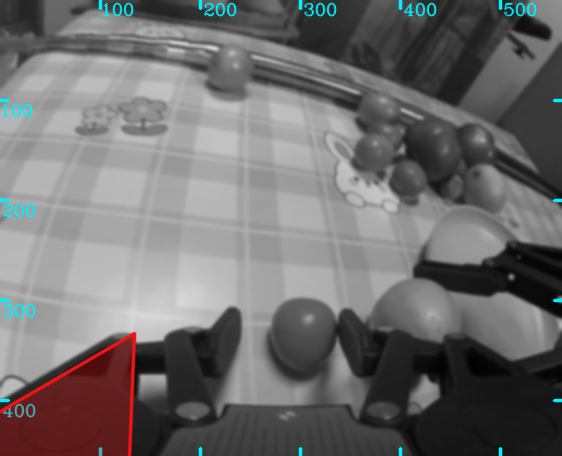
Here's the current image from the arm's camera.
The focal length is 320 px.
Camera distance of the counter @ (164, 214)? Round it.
About 20 cm.
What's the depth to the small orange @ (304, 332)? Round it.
Roughly 13 cm from the viewpoint.
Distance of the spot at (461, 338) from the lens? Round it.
The depth is 8 cm.
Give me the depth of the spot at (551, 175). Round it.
About 59 cm.
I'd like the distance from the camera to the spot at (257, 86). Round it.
The depth is 33 cm.
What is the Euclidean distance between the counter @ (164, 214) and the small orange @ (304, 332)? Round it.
Roughly 12 cm in a straight line.
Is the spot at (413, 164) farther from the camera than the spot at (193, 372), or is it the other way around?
the spot at (413, 164)
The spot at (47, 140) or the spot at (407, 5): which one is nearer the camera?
the spot at (47, 140)
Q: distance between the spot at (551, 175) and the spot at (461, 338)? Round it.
Just about 82 cm.
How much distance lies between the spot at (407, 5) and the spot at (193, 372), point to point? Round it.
My estimate is 78 cm.
